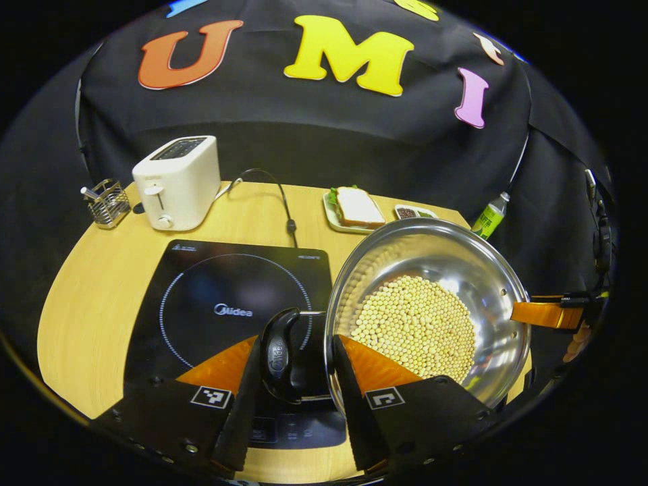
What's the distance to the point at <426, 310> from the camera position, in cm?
23.1

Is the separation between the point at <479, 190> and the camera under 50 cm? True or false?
False

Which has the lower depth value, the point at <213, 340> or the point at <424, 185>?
point at <213, 340>

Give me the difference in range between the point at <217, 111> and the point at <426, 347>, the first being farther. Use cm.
21.6

